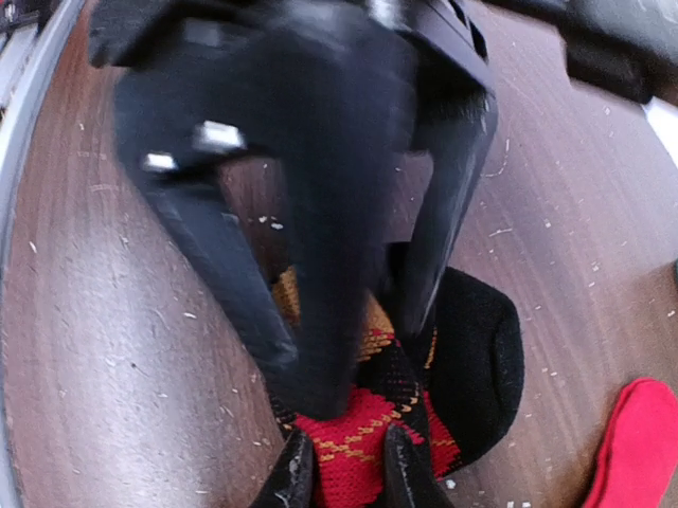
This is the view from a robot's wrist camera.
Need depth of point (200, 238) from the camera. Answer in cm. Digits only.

7.1

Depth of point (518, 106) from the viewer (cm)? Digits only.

25.2

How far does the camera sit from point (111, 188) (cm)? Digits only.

13.6

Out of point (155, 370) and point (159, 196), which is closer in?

point (159, 196)

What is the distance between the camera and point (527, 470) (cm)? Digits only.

12.8

